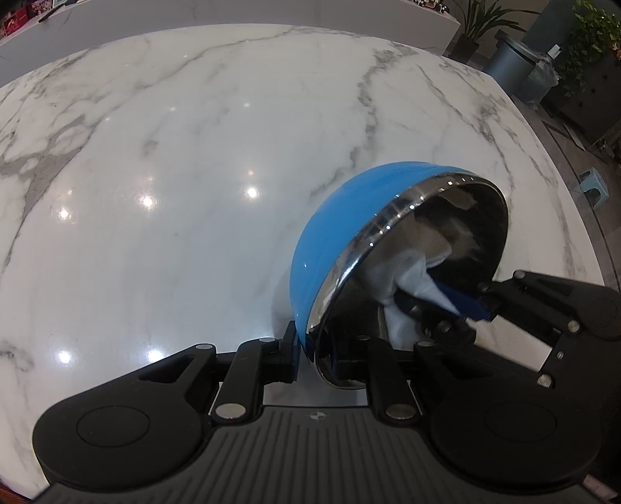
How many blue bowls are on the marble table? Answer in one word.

One

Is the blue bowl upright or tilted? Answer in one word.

Tilted

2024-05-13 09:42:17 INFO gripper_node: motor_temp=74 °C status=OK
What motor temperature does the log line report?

The log line reports a motor temperature of 74 °C.

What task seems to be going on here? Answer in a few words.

Wiping the inside of a bowl

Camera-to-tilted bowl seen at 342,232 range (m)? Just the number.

0.100

